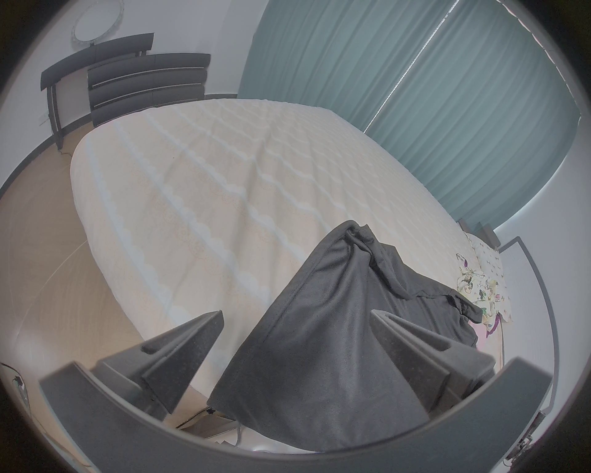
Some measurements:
Give the depth of the surface at (282,320) relative to the camera. Measure in inches. Number only.
5.9
Need the farther of the surface at (224,156) and the surface at (319,168) from the camera.
surface at (319,168)
What's the distance from my viewpoint to the surface at (418,133)? Measure in inches. Number only.
39.7
The surface at (426,297) or the surface at (378,99), farther from camera?
surface at (378,99)
Depth reading at the surface at (280,195)? Measure in inches. Number only.
10.0
Please compute the straight-line distance between the surface at (418,133) and the surface at (224,156). Measure in inches. Number only.
63.4
